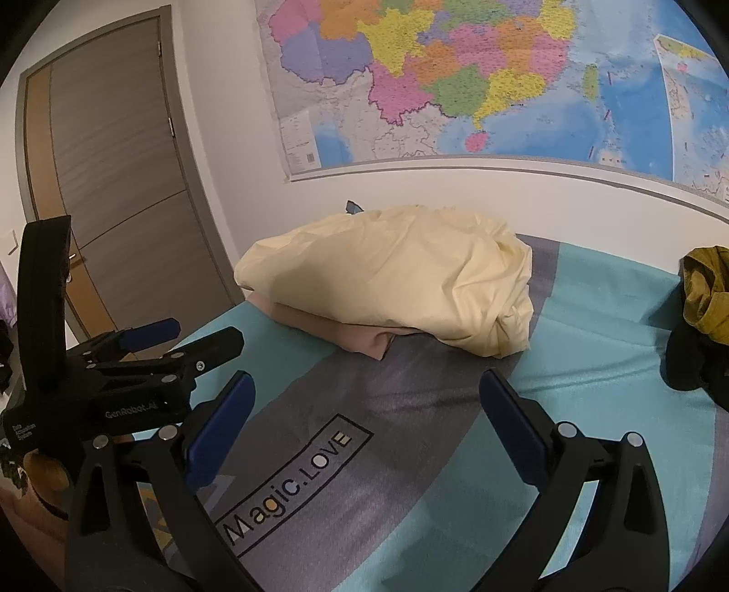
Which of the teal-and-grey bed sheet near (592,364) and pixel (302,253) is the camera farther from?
pixel (302,253)

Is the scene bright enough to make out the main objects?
Yes, the scene is lit well enough to see the main objects clearly.

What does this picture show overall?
A black gripper reaches over a bed with a teal-and-grey sheet and a crumpled cream-coloured cloth or pillow, with a colourful map on the wall behind and a door to the left.

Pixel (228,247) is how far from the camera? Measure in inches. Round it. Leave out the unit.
52

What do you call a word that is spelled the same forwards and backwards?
It is called a palindrome.

